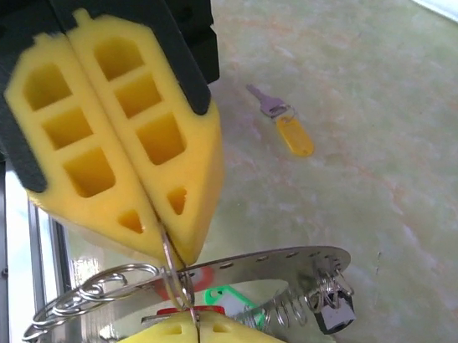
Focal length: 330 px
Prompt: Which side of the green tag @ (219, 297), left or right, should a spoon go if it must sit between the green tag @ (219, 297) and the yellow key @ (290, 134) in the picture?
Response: Right

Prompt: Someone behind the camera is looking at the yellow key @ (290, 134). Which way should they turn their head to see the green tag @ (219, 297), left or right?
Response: Left

